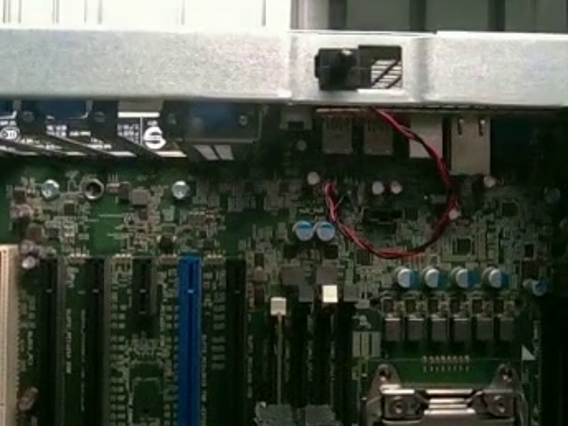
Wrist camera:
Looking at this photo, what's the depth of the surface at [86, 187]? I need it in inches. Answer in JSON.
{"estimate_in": 11.6}
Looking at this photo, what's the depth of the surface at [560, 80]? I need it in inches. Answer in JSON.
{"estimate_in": 6.0}
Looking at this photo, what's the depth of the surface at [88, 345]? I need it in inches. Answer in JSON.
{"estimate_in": 11.5}
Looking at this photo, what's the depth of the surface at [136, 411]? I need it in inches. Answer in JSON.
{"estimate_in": 11.7}
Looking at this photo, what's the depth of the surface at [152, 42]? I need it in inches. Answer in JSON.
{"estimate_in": 5.7}
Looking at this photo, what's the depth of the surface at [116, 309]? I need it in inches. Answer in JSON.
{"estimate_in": 11.7}
